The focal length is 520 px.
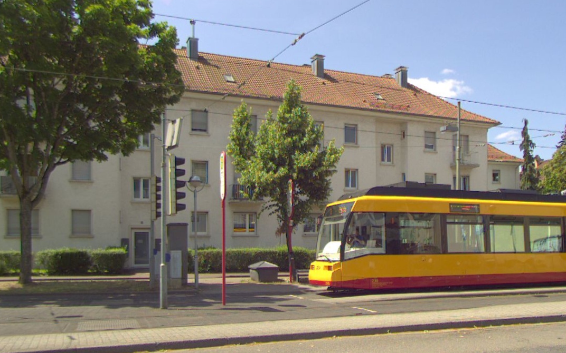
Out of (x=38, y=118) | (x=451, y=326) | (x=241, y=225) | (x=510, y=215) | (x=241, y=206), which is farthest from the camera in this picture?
(x=241, y=225)

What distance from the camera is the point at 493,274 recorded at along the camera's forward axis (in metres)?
17.0

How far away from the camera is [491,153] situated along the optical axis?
57135 mm

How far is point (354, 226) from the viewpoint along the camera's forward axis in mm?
17411

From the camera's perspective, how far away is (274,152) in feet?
66.0

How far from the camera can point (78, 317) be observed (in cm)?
1035

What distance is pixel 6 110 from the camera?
18.0 m

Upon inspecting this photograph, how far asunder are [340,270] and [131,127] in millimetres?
10260

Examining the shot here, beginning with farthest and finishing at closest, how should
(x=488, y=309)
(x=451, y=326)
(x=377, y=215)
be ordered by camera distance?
(x=377, y=215)
(x=488, y=309)
(x=451, y=326)

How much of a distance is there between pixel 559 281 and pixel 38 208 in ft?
80.8

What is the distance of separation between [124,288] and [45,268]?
1016cm

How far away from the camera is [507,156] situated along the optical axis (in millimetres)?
56921

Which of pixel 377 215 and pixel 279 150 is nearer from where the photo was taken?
pixel 377 215

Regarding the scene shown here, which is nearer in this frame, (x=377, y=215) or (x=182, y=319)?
(x=182, y=319)

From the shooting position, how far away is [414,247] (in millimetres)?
16063

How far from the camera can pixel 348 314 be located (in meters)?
9.60

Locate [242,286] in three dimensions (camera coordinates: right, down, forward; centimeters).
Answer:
(-136, 354, 1714)

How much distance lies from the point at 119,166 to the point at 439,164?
72.3 ft

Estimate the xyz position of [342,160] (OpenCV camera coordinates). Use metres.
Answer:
(4.02, -0.98, 34.68)

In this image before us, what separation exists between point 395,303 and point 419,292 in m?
2.34

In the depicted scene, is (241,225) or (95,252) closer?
(95,252)

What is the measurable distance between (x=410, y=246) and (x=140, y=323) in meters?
9.35

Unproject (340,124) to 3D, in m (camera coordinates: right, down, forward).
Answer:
(3.85, -3.30, 34.91)
